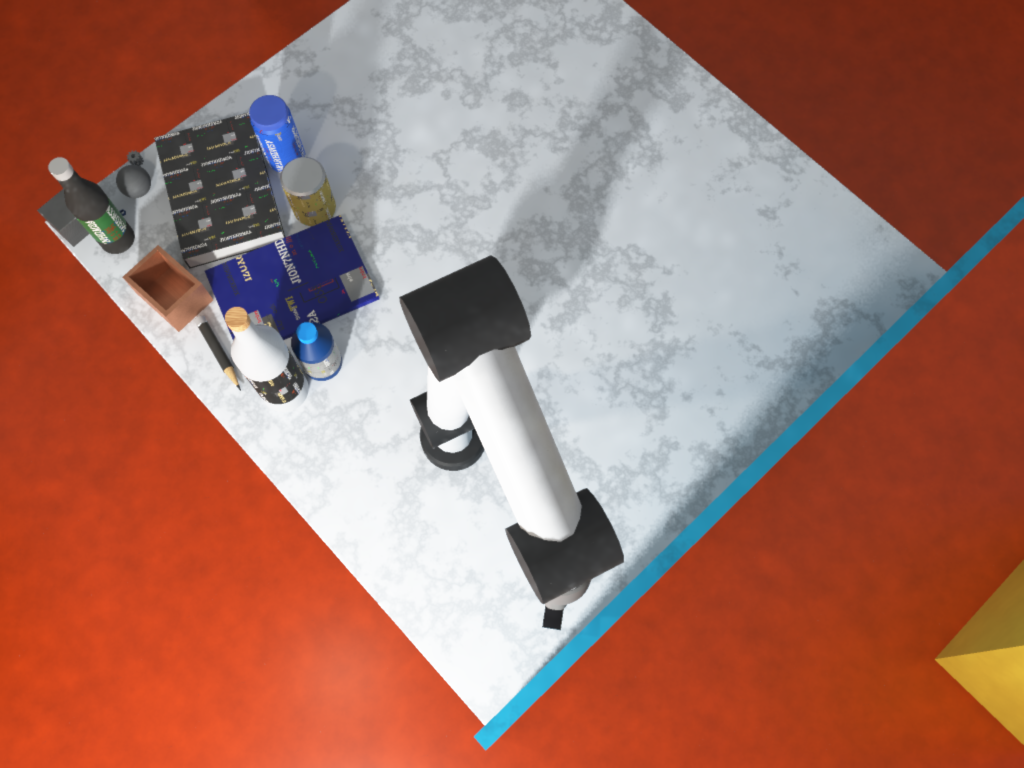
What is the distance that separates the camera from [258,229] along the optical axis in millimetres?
1647

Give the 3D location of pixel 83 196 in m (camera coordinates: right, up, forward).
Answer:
(-0.666, 0.291, 1.518)

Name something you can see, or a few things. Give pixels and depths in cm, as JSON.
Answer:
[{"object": "ball", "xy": [133, 181], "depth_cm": 165.9}]

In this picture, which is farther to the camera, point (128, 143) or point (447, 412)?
point (128, 143)

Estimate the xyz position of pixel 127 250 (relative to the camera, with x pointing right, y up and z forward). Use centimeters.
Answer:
(-65.8, 22.9, 167.4)

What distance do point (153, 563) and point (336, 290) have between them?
0.939 m

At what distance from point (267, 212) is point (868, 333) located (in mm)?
1028

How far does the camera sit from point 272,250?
1658mm

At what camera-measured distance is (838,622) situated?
2148 mm

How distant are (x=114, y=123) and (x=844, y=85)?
1.936m

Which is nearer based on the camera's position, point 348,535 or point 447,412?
point 447,412

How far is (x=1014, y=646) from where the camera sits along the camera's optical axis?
1783 millimetres

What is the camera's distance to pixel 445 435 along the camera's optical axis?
1391 mm

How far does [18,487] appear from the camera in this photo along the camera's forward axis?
2.248m

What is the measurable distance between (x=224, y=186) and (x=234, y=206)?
0.044 metres

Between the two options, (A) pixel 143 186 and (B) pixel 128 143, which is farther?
(B) pixel 128 143

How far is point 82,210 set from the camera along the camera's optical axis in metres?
1.535

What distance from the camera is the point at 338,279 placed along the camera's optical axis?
5.382ft
